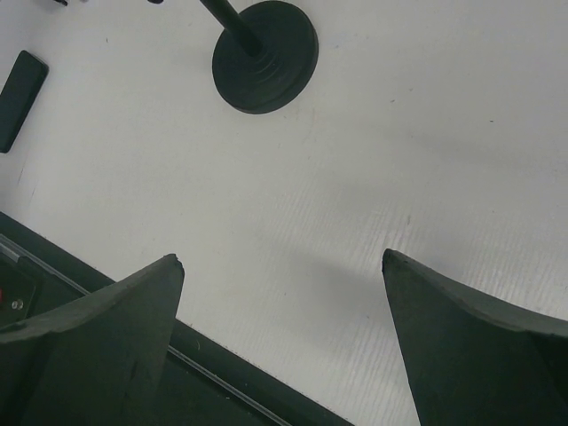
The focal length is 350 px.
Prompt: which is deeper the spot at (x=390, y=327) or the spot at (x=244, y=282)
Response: the spot at (x=244, y=282)

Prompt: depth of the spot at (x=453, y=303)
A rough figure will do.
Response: 9 cm

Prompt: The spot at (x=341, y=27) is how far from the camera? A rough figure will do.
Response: 32 cm

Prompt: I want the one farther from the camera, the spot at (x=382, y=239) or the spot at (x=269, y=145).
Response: the spot at (x=269, y=145)

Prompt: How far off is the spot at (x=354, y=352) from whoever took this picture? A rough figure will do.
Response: 28 cm

